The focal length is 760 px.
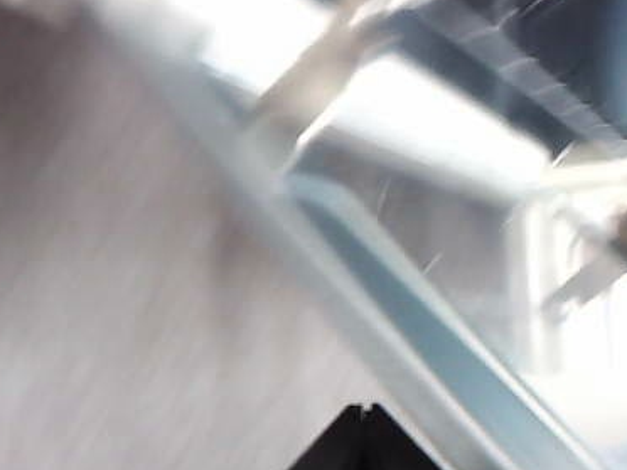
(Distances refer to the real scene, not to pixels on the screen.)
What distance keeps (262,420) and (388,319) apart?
13.2 centimetres

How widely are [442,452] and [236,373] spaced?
13.4 cm

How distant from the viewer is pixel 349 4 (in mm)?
188

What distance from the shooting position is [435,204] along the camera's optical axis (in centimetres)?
39.0

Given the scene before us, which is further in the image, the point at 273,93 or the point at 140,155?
the point at 140,155

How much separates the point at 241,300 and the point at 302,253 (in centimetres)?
10.6

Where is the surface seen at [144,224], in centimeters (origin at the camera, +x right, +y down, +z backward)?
(-5.2, -0.3, -24.0)

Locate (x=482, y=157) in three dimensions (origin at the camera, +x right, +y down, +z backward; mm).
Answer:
(70, -32, -316)

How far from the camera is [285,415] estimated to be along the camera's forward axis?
28.5cm

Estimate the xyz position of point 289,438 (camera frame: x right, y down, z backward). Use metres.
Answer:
(-0.009, 0.077, -0.286)

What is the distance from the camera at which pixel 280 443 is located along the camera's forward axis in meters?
0.281

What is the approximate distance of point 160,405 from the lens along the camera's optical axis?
23.9 cm

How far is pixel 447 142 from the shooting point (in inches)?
11.68

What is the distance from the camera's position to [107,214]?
23.0 centimetres

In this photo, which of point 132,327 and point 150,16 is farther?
point 132,327

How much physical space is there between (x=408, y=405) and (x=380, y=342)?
1.4 cm

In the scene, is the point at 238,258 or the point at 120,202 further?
the point at 238,258

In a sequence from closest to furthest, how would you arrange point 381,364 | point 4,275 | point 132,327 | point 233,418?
point 381,364, point 4,275, point 132,327, point 233,418

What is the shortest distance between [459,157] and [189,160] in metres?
0.114

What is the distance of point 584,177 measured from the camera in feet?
1.153

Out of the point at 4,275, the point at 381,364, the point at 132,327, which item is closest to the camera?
the point at 381,364

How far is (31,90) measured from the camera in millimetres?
214

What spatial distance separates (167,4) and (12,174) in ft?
0.216
